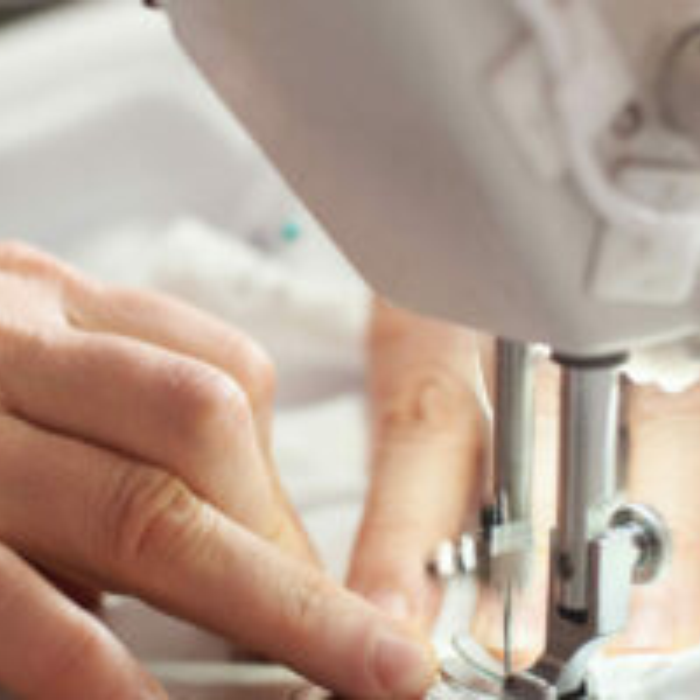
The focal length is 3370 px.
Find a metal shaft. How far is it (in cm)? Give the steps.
Position in the image: (582, 474)
Edge pixels: (572, 617), (596, 358)
Apparent size = √((596 − 572)² + (617 − 358)²) = 260 px
Real size ≈ 4.3 cm
Depth = focal length × real size ÷ apparent size = 3370 × 4.3 ÷ 260 = 55.7 cm
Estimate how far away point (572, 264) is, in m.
0.525
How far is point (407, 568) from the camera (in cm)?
64.1
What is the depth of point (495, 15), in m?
0.512
